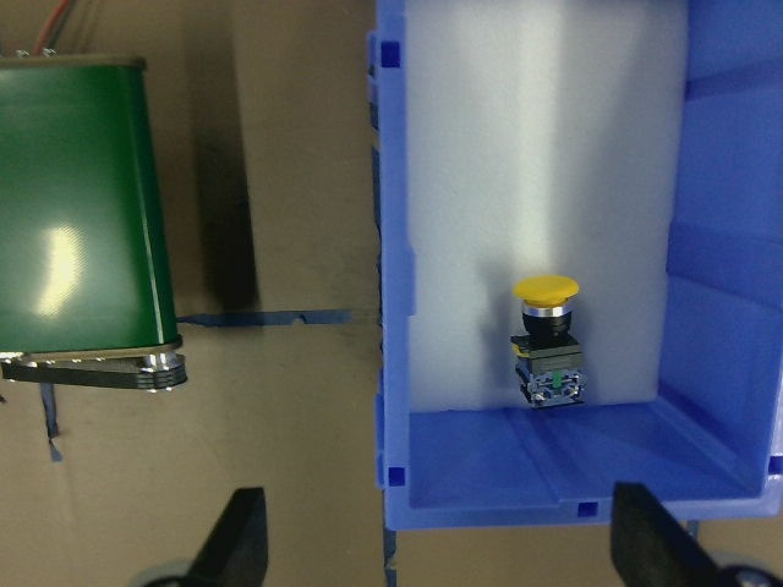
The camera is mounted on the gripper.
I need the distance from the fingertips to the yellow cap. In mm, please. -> 206
